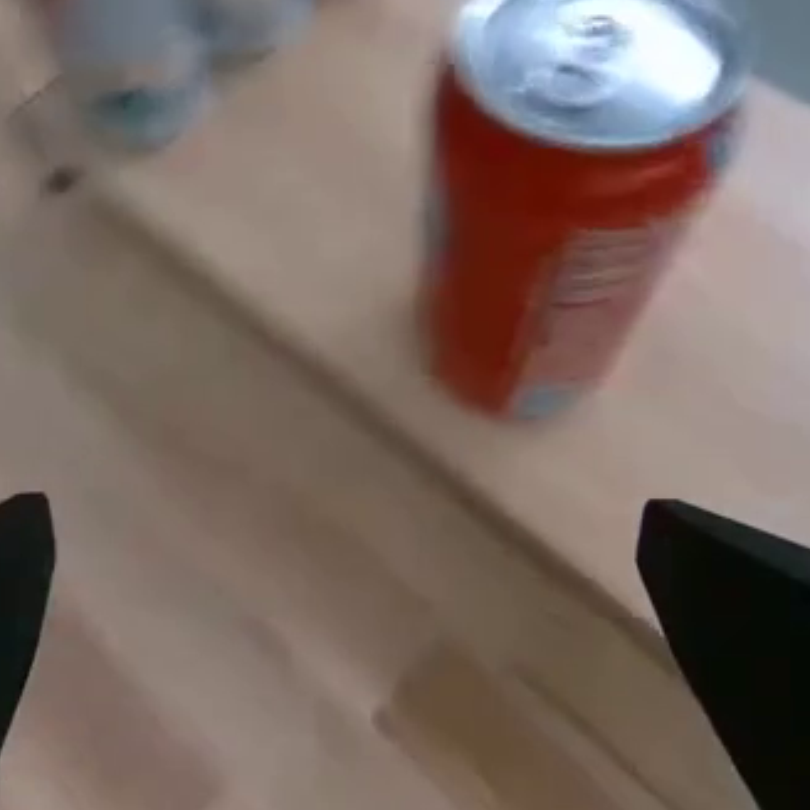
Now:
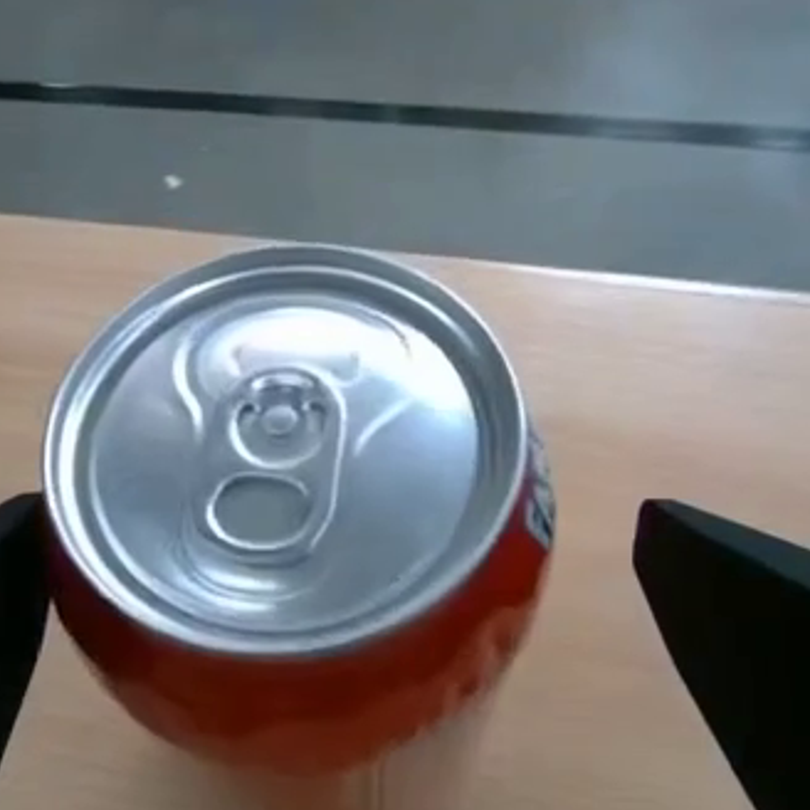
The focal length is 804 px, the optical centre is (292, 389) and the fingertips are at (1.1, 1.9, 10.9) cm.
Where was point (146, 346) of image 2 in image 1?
out of view
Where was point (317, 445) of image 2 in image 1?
[611, 62]
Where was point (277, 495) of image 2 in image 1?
[579, 80]
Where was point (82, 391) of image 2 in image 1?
out of view
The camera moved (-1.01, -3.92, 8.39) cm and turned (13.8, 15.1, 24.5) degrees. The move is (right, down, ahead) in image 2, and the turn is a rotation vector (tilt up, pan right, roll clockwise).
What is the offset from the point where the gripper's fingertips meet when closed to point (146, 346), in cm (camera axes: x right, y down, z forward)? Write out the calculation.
Same point in image 1: out of view, so can't triangulate
Depth ≈ 10.2 cm
Right of the camera = (x - centre x) * depth / focal length = (146 - 292) * 10.2 / 804 = -1.9 cm
Down from the camera = (y - centre y) * depth / focal length = (346 - 389) * 10.2 / 804 = -0.5 cm
From the fingertips = (right, down, depth) - fingertips = (-1.9, -0.5, 10.2) - (1.1, 1.9, 10.9) = (-3.0, -2.4, -0.7) cm
If I closed now, would that point be between the fingertips? no
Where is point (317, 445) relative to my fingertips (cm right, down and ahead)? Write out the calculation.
Same point in image 1: (611, 62)
Lens distortion: small
Corrected for the turn = (611, 62) rotated by (-13.8, -15.1, -24.5) degrees = (271, 229)
Parallax in y = 229 - 445 = -216 px
Pixels from centre = 229 - 389 = -160 px
Depth = (focal length * move down - pixels from centre * move ahead) / parallax = (804 * (-3.92) - (-160) * 8.39) / (-216) = (-3151.68 - (-1342.4)) / (-216) = -1809.28 / (-216) = 8.4 cm
Right of the camera = (x - centre x) * depth / focal length = (317 - 292) * 8.4 / 804 = 0.3 cm
Down from the camera = (y - centre y) * depth / focal length = (445 - 389) * 8.4 / 804 = 0.6 cm
From the fingertips = (right, down, depth) - fingertips = (0.3, 0.6, 8.4) - (1.1, 1.9, 10.9) = (-0.8, -1.3, -2.5) cm
If I closed now, would that point be between the fingertips? no
